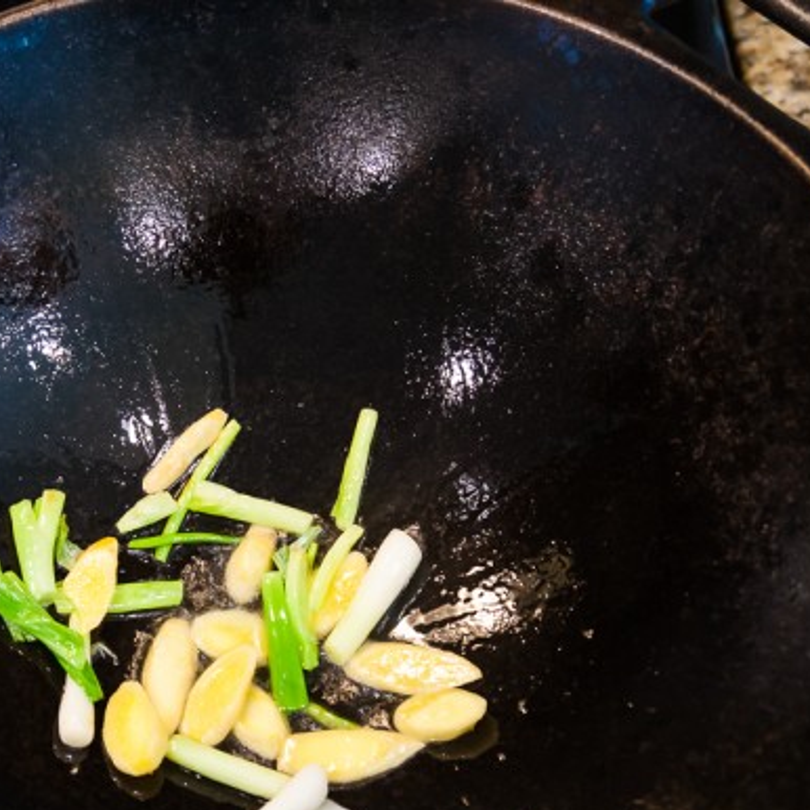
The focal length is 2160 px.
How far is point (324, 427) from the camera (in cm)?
61.9
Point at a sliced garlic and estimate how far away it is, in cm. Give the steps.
Location: (347, 752)
Edge pixels: (278, 754), (422, 748)
Size in pixels = sqrt((422 - 278)^2 + (754 - 748)^2) = 144 px
Real size: about 3.8 cm
Depth = focal length * real size / size in pixels = 2160 * 3.8 / 144 = 57.0 cm
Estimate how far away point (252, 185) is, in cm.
60.8
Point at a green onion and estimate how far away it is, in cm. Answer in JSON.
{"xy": [254, 781], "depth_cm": 56.1}
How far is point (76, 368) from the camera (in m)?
0.610
